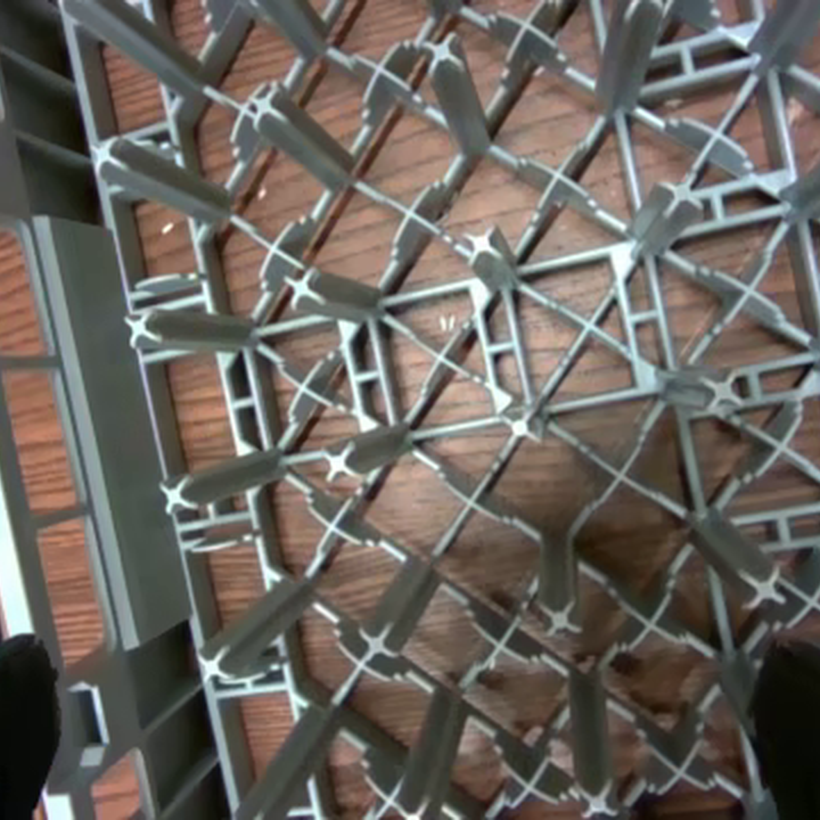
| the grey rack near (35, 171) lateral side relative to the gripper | left |
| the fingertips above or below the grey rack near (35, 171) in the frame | below |
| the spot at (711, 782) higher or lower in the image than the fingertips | lower |
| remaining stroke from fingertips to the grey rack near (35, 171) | 8in |
